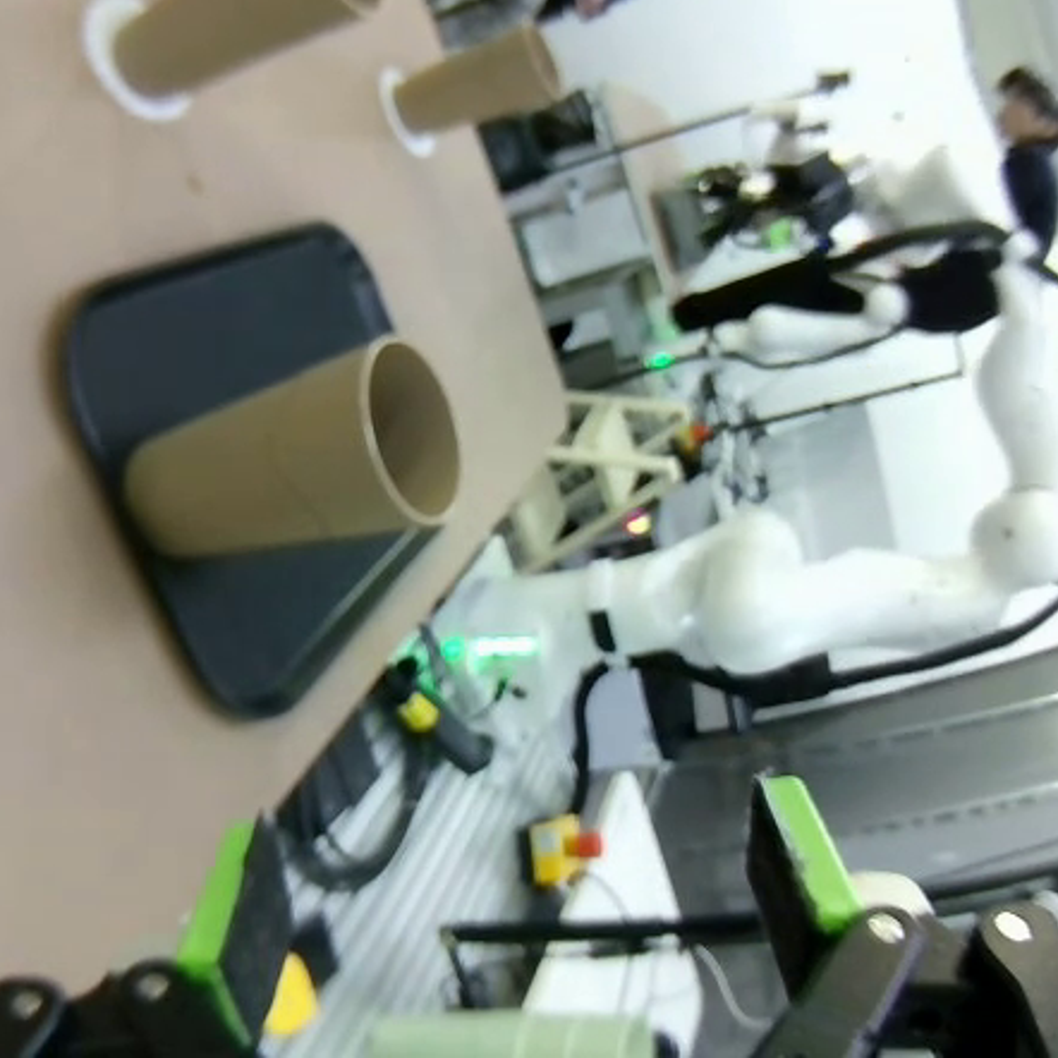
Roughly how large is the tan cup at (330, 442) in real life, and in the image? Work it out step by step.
Actual size ≈ 16.8 cm
Edges: (126, 472), (453, 425)
Size in pixels = √((453 − 126)² + (472 − 425)²) = 330 px
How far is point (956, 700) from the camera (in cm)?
370.8
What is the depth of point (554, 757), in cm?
121.5
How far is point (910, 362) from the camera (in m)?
2.789
